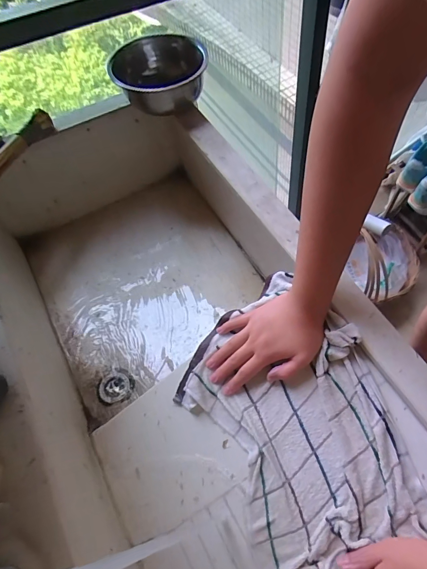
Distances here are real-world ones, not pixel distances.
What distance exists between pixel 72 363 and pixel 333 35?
103.7 cm

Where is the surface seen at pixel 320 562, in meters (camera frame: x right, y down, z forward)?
(0.131, 0.341, 0.365)

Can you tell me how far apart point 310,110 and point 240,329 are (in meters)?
0.829

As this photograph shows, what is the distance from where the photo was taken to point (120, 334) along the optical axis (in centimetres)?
72.1

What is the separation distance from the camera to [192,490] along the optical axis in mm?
476

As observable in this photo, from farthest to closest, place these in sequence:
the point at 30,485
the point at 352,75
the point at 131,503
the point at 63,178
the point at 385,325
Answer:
the point at 63,178 > the point at 131,503 > the point at 385,325 > the point at 30,485 > the point at 352,75

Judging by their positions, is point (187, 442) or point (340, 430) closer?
point (340, 430)

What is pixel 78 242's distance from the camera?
89.0cm

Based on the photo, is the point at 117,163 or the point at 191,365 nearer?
the point at 191,365

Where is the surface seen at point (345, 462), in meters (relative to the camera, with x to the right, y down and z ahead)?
(0.169, 0.230, 0.393)

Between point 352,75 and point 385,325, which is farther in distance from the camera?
point 385,325

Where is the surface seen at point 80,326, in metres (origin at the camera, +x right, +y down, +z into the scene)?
(-0.267, 0.097, 0.739)

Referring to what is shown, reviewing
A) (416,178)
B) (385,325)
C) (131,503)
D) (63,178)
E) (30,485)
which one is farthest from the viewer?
(416,178)

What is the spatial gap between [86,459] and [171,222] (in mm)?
544

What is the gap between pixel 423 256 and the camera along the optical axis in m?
1.392

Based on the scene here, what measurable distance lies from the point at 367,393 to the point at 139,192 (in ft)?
2.398

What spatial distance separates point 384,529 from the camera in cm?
35.1

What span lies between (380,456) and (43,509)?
0.393 metres

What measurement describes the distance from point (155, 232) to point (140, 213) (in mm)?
74

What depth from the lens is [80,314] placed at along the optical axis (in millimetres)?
755

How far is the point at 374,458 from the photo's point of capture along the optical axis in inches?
15.20

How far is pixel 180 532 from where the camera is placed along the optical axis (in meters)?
0.459

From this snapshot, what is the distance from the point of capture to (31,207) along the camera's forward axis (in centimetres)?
81.6
